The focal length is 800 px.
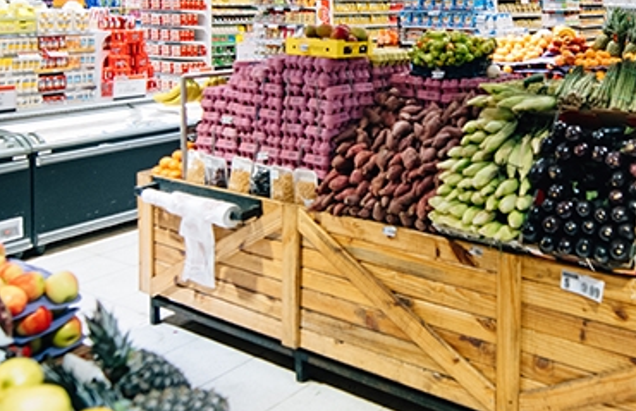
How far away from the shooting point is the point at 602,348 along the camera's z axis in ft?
10.2

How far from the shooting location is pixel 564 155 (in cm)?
319

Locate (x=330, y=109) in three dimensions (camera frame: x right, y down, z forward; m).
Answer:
(0.07, -0.50, 4.23)

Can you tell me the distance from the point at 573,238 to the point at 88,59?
7.93m

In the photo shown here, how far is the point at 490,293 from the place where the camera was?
11.3ft

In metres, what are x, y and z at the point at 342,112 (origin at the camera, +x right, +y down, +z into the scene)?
(0.13, -0.50, 4.33)

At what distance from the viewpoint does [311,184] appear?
4189 mm

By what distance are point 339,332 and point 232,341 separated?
991mm

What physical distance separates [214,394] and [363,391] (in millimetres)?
2224

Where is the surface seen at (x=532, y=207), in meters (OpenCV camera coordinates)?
(0.87, 0.01, 3.26)

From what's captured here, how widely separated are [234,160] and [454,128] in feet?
4.49

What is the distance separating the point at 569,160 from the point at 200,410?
1.94m

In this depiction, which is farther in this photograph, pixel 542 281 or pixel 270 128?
pixel 270 128

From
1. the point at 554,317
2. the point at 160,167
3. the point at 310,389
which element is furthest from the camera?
the point at 160,167

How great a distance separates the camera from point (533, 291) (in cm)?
327

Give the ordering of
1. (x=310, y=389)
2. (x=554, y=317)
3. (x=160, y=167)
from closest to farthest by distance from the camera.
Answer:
(x=554, y=317), (x=310, y=389), (x=160, y=167)

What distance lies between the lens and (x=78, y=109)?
781 centimetres

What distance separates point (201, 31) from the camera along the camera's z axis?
1457 cm

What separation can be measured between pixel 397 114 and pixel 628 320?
1.78 metres

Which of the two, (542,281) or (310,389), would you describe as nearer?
(542,281)

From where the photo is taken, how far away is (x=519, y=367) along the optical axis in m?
3.35

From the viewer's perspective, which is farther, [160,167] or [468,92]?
[160,167]

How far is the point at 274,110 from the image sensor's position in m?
4.51
